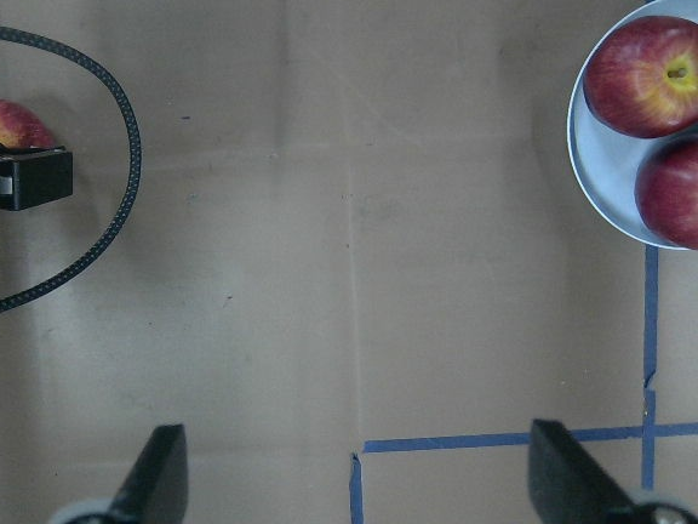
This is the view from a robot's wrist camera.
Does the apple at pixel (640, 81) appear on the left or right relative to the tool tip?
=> right
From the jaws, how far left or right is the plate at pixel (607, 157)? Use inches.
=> right by 8.1 in
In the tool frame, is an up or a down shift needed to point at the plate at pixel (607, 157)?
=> up
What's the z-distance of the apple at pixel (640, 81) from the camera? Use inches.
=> 13.8 in
